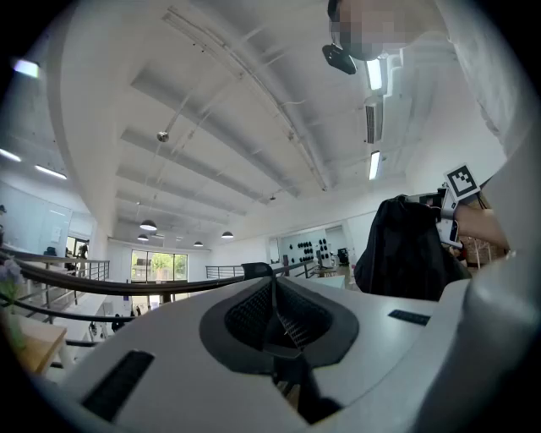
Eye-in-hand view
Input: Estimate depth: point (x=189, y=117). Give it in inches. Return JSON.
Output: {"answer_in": 67.7}
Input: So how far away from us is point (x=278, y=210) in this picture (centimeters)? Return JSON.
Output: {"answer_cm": 572.0}
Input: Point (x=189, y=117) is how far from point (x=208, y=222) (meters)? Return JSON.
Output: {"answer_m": 5.601}
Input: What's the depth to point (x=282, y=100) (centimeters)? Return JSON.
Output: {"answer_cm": 161.3}
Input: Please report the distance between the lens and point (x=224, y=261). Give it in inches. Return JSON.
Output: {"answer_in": 268.8}
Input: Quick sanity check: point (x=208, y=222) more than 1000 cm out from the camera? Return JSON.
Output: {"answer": false}
